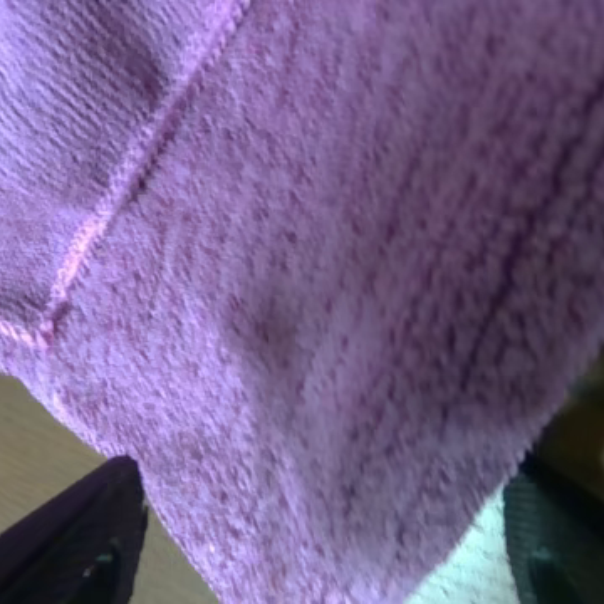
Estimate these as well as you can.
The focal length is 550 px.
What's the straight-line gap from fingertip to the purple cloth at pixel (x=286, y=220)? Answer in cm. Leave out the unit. 5.0
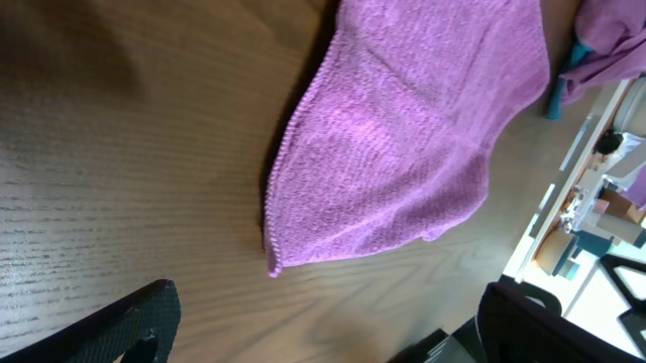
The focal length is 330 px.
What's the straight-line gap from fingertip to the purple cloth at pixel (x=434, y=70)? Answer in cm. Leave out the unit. 21.2
